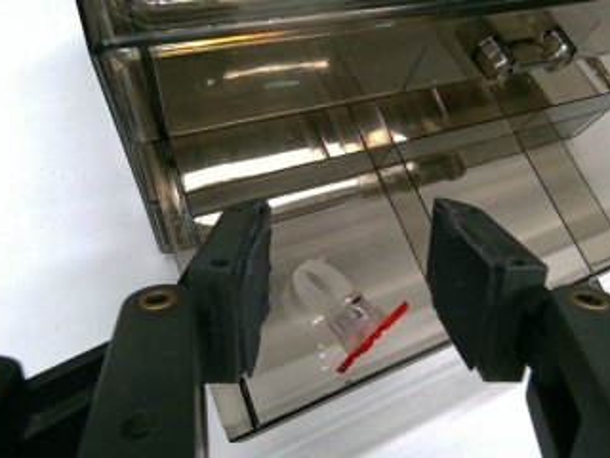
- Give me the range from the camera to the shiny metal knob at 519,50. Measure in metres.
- It's roughly 0.123 metres from the lens.
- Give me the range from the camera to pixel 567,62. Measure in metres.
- It's roughly 0.125 metres from the lens.
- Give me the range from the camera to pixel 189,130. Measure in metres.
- It's roughly 0.107 metres from the lens.
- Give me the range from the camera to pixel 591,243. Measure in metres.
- It's roughly 0.205 metres from the lens.
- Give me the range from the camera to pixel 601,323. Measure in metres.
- It's roughly 0.062 metres from the lens.
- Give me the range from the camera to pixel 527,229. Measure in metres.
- It's roughly 0.200 metres from the lens.
